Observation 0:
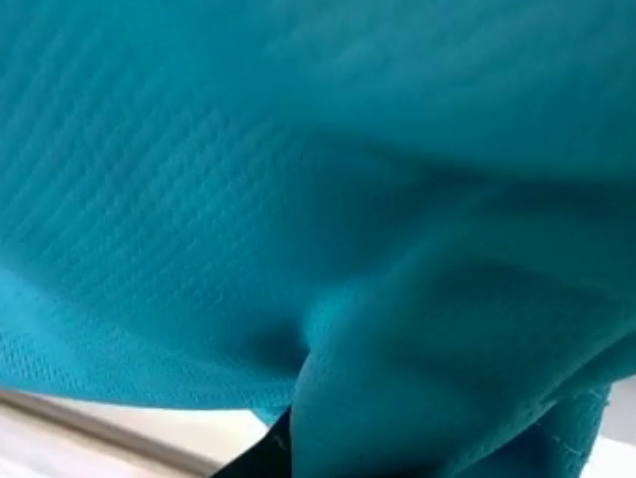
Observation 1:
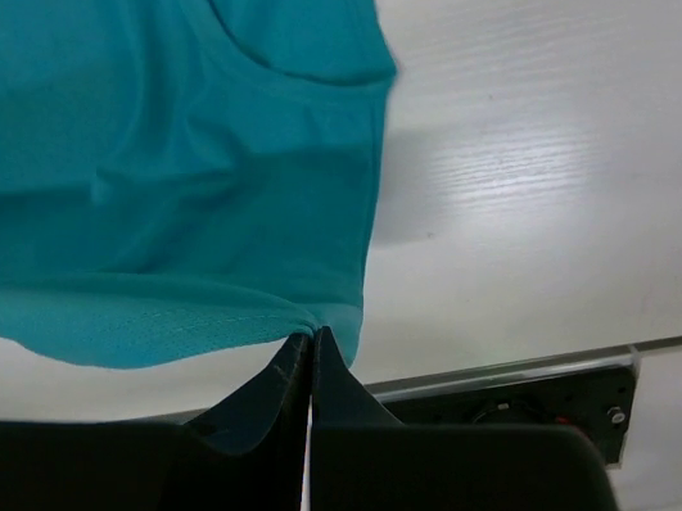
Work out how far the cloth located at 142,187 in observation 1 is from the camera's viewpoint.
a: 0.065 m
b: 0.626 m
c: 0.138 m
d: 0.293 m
d: 0.293 m
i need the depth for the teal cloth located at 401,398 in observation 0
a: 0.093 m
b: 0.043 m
a: 0.093 m
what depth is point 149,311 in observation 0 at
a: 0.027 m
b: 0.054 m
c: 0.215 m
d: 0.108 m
d: 0.108 m
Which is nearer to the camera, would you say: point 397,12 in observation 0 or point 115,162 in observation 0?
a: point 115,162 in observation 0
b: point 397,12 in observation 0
b: point 397,12 in observation 0
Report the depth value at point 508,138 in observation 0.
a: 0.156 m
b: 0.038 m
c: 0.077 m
c: 0.077 m
